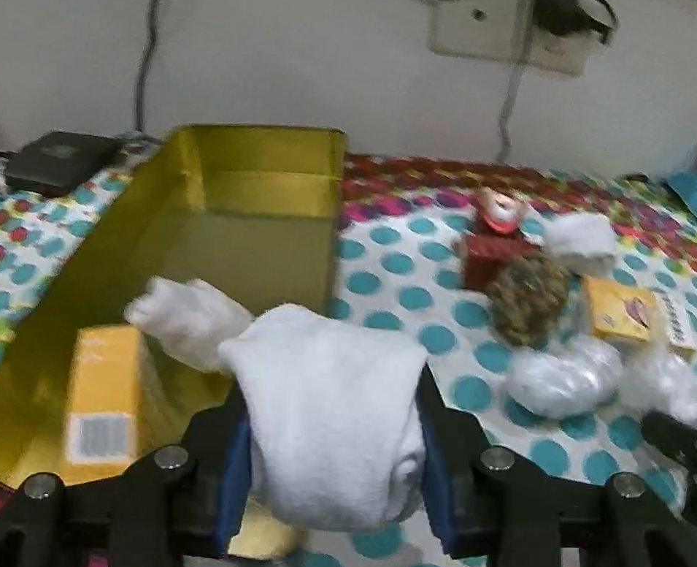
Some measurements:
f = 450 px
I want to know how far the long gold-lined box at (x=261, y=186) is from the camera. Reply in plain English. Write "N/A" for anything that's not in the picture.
It's about 15.3 inches away.
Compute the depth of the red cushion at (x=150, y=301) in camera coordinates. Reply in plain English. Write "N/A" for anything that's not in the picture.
N/A
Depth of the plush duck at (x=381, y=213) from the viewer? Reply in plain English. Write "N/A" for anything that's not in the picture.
N/A
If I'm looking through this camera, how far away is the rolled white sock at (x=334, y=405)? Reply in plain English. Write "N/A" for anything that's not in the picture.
That's 4.1 inches.
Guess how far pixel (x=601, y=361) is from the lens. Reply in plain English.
8.6 inches, roughly.
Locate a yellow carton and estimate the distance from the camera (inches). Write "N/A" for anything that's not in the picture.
(x=106, y=398), 6.2 inches
